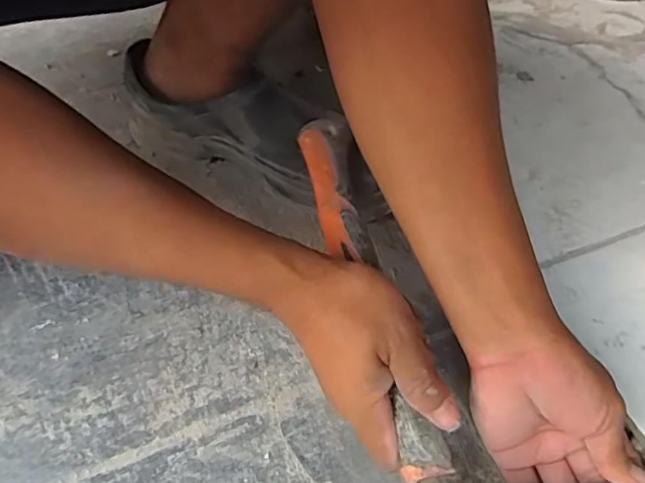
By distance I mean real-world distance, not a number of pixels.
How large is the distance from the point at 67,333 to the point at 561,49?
1.742 ft

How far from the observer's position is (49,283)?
0.443 m

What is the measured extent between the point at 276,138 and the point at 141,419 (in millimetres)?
238

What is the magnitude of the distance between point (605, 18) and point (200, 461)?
1.999 ft

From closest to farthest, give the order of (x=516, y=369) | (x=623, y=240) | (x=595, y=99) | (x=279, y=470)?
(x=516, y=369) → (x=279, y=470) → (x=623, y=240) → (x=595, y=99)

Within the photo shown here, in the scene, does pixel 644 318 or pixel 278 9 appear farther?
pixel 278 9

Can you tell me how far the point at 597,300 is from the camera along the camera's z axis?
0.353m

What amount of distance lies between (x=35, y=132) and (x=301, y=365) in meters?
0.214

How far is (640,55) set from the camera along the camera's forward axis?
0.558 m

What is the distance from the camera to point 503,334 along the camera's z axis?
29.1 cm

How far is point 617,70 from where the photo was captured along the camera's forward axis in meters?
0.539

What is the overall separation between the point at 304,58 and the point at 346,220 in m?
0.308

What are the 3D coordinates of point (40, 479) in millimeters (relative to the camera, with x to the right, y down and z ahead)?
(-177, 153, 343)

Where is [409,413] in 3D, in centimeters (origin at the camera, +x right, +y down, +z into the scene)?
(4.8, 9.6, 28.2)

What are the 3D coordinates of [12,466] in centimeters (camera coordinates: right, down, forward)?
(-19.6, 14.6, 34.9)

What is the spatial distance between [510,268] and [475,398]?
0.080 metres

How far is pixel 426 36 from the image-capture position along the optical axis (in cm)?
27.7

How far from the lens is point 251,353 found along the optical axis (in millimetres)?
393

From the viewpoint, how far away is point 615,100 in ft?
1.676

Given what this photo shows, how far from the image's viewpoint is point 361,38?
0.287m

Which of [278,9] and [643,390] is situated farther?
[278,9]

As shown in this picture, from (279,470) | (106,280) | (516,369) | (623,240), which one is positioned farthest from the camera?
(106,280)

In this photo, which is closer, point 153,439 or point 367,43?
point 367,43
